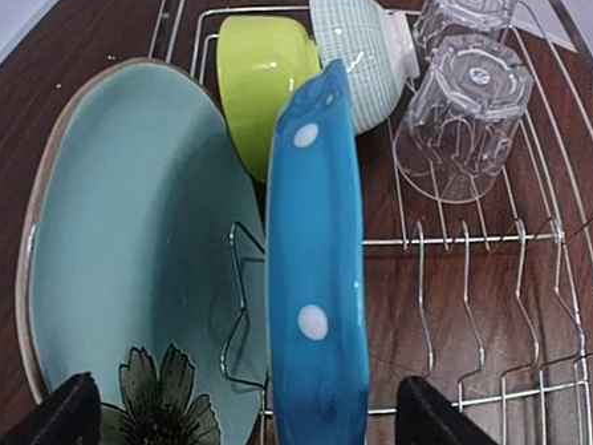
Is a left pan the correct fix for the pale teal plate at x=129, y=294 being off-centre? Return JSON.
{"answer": "yes"}
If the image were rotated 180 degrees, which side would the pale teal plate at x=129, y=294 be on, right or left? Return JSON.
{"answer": "right"}
